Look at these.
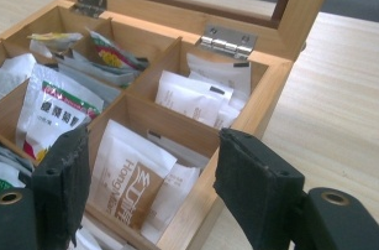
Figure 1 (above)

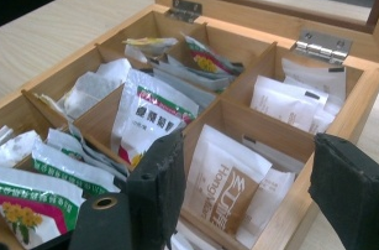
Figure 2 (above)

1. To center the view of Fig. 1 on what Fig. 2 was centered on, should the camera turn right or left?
Left
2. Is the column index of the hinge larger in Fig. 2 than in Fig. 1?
Yes
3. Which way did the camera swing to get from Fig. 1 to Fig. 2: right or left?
Left
